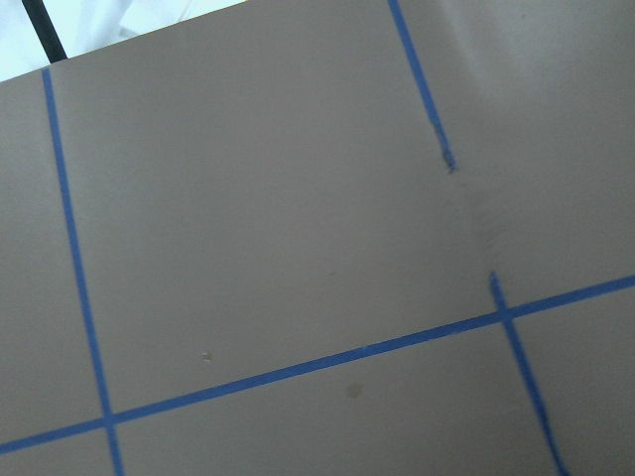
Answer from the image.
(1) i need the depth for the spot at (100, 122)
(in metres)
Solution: It's 0.514 m away.
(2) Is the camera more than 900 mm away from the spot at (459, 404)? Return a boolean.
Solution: false
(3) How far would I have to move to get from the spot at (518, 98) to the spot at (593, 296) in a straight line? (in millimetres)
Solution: The distance is about 202 mm.
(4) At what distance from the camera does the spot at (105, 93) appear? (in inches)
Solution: Roughly 20.4 in from the viewpoint.
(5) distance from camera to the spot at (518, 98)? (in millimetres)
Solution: 456 mm, roughly.
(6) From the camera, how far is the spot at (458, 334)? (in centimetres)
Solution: 43.0 cm from the camera.
